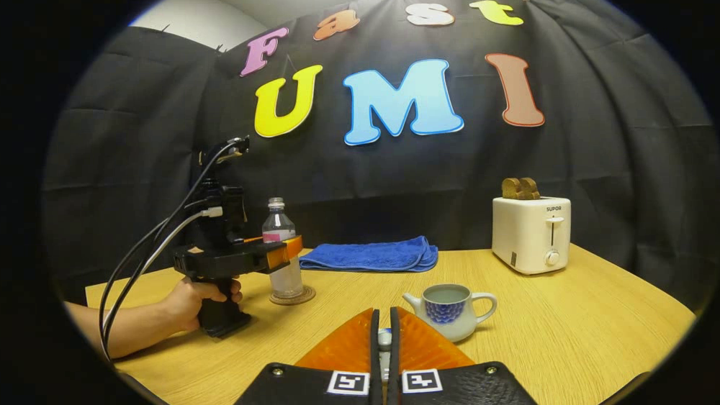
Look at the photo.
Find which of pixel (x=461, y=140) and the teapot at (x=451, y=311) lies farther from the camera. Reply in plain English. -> Of pixel (x=461, y=140) and the teapot at (x=451, y=311), the more remote from the camera is pixel (x=461, y=140).
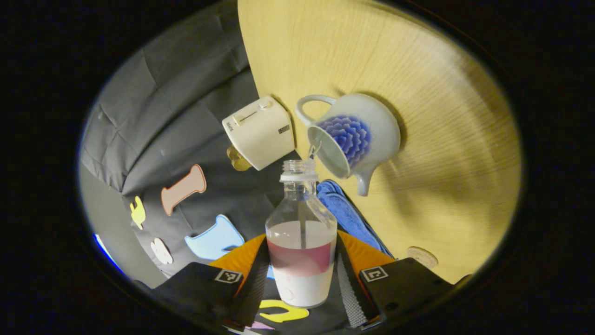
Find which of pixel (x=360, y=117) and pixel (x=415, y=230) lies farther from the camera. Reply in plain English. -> Of pixel (x=360, y=117) and pixel (x=415, y=230), the more remote from the camera is pixel (x=415, y=230).
